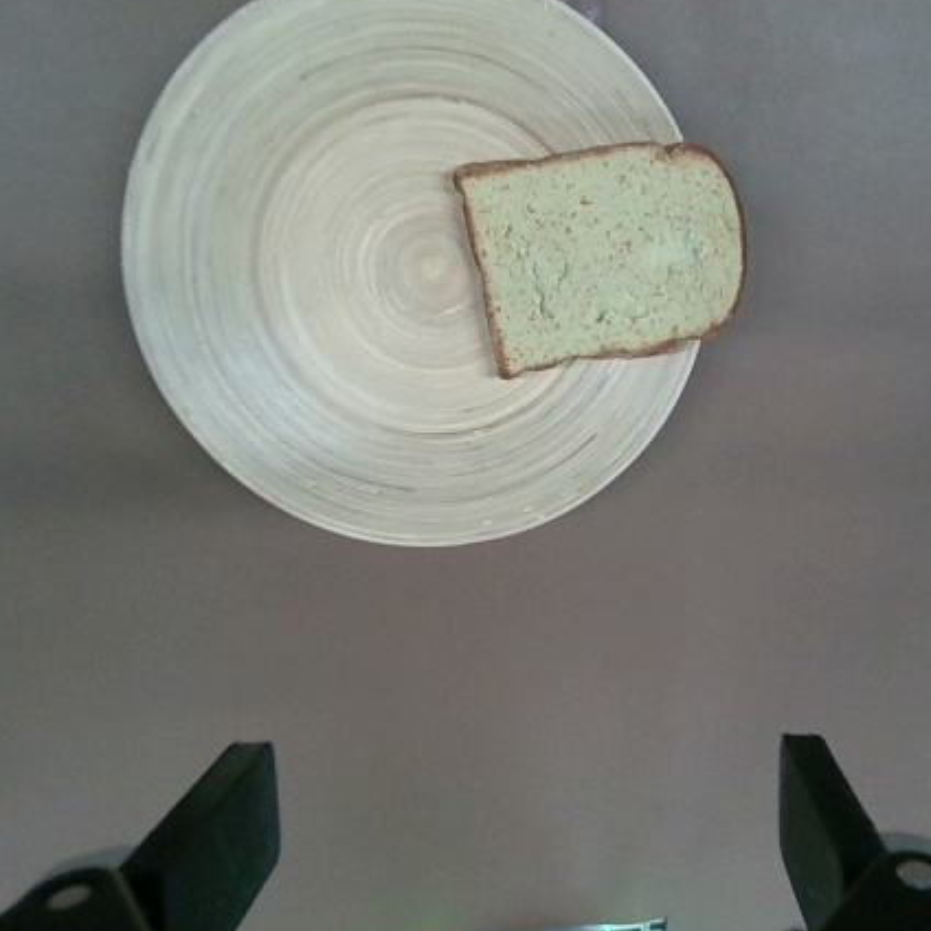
[request] Answer right or left: which side of the gripper is the plate at (319, 271) on in the image?
[reply] Left.
[request] Is the plate at (319, 271) positioned on the right or on the left of the bread, as seen in the image?
[reply] Left.
[request] Which vertical direction in the image should the gripper move in to avoid contact with the bread?
[reply] Down.
[request] Which vertical direction in the image takes the gripper toward the plate at (319, 271), down or up?
[reply] Up.
